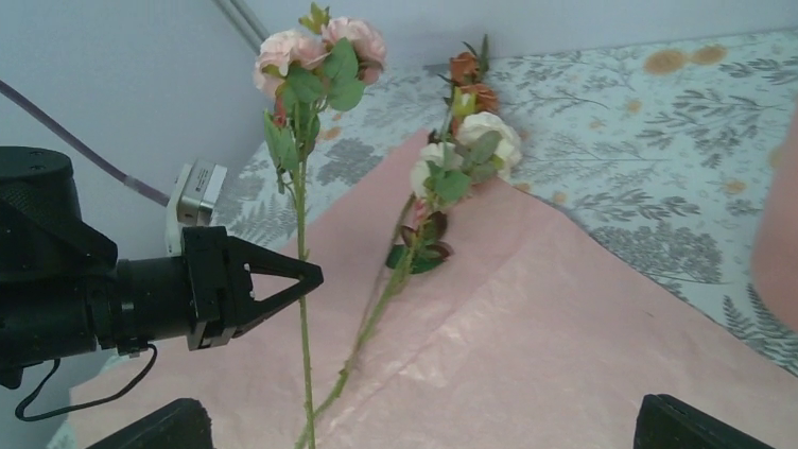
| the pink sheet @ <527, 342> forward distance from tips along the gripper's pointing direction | 24.8cm. |
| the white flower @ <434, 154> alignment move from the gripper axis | 0.3cm right, 3.7cm down. |
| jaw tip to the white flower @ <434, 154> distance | 41.8cm. |
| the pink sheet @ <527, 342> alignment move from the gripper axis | 8.3cm right, 15.7cm down. |
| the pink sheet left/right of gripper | Right. |
